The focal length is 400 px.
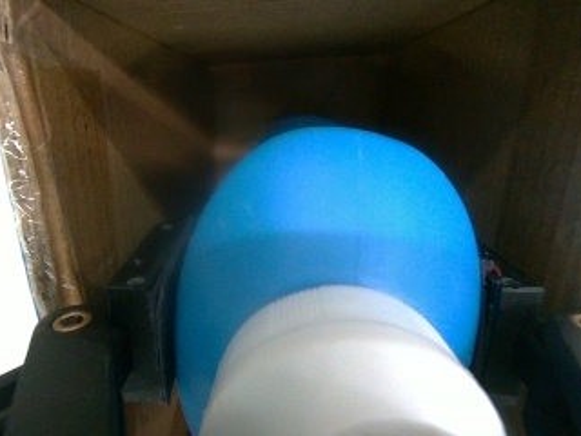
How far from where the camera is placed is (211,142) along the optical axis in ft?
0.664

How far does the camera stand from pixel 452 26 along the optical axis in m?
0.109

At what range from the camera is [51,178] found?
0.063 metres

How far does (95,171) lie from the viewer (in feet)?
0.230

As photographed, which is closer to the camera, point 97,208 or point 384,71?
point 97,208

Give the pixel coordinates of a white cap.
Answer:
[344,373]

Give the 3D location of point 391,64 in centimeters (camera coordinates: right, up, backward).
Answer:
(4.9, 7.5, -19.7)

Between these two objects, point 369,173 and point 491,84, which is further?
point 491,84

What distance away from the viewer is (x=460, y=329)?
6.9 centimetres

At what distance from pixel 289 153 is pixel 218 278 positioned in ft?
0.076

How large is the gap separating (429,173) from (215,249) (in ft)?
0.124

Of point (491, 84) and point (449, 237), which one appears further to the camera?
point (491, 84)

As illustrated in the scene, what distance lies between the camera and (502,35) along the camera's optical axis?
0.300ft

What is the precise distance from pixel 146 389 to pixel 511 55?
0.106 meters

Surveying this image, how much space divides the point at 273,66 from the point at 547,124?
150 mm

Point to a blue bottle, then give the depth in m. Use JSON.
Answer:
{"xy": [325, 218], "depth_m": 0.060}

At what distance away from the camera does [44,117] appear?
61mm

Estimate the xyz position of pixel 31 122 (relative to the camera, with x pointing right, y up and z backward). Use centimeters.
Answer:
(-4.0, 1.5, -5.8)

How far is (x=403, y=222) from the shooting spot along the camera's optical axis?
62 mm
